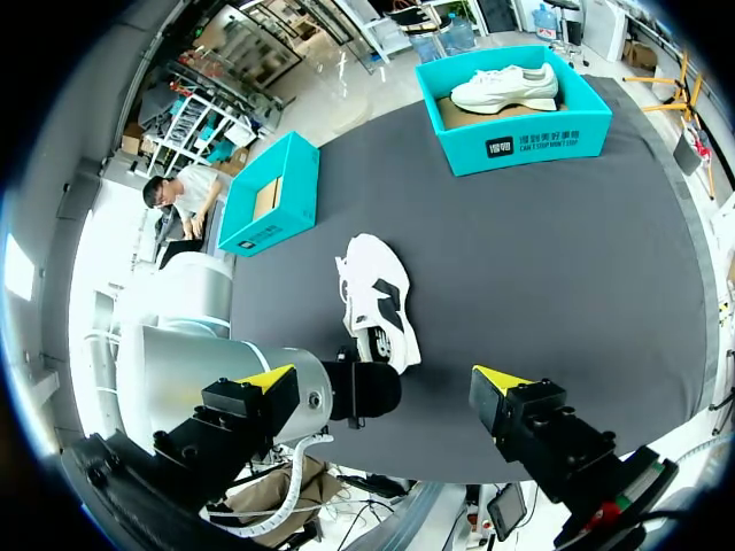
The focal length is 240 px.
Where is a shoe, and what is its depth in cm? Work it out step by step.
Position in the image: (373, 278)
Opposite edges: (346, 309), (405, 300)
Span in the image = √((405 - 346)² + (309 - 300)²) = 60 px
Physical span ≈ 11.2 cm
Depth = focal length × physical span / span in the image = 240 × 11.2 / 60 = 44.8 cm
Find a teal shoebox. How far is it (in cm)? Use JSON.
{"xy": [287, 167], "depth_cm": 57.0}
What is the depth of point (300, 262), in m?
0.66
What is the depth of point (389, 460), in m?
0.43
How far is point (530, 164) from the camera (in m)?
0.40
